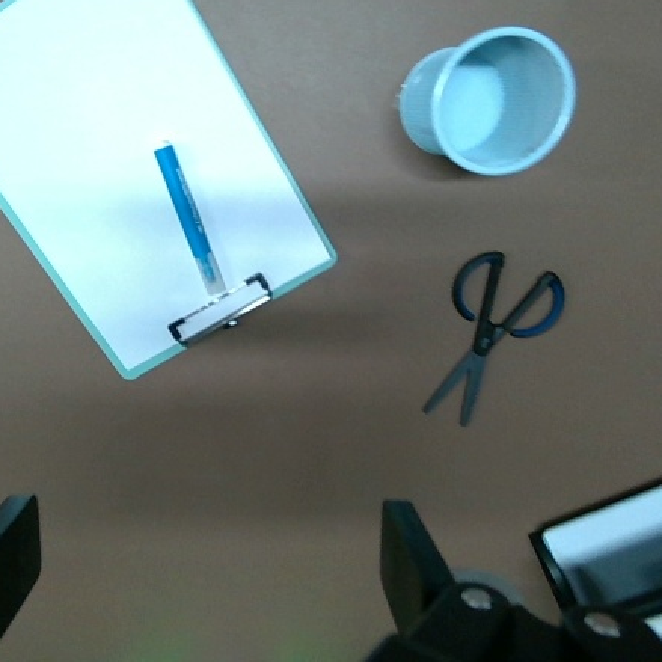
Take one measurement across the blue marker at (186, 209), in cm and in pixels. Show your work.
Actual size ≈ 13.0 cm
Endpoints: (163, 146), (218, 293)
Size in the image = √((218 − 163)² + (293 − 146)²) = 157 px
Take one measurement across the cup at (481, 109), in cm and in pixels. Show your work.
Actual size ≈ 11.2 cm
Endpoints: (412, 138), (573, 72)
Size in the image = √((573 − 412)² + (138 − 72)²) = 174 px
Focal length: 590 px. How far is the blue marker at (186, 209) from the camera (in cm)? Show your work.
Depth = focal length × actual size ÷ size in the image = 590 × 13.0 ÷ 157 = 48.9 cm
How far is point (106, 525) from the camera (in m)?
0.58
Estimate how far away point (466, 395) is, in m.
0.53
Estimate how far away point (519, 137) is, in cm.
41.7
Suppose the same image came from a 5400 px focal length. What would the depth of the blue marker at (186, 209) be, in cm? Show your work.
Depth = focal length × actual size ÷ size in the image = 5400 × 13.0 ÷ 157 = 447.1 cm
